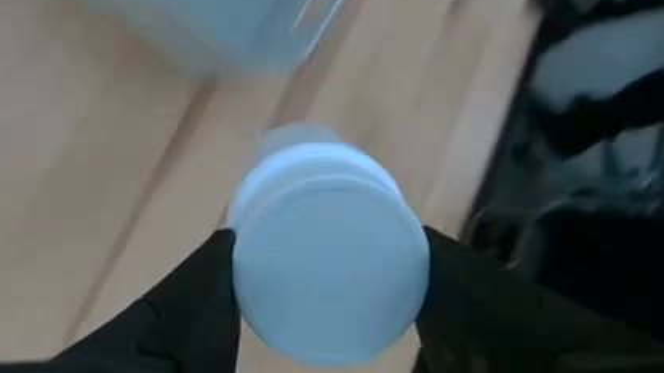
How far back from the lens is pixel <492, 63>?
43.9 cm
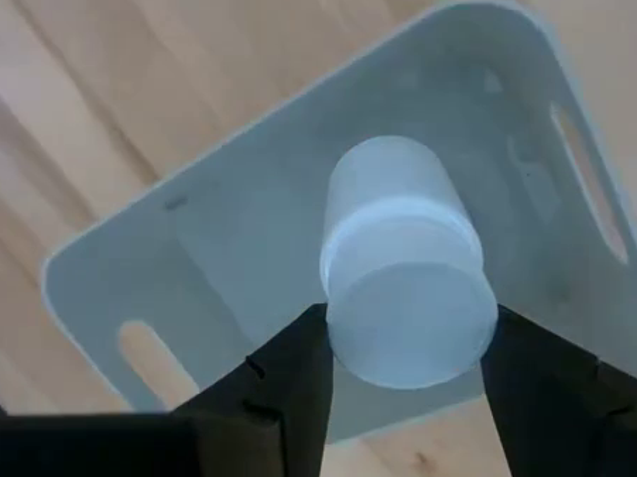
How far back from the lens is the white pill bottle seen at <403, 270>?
9.2 cm
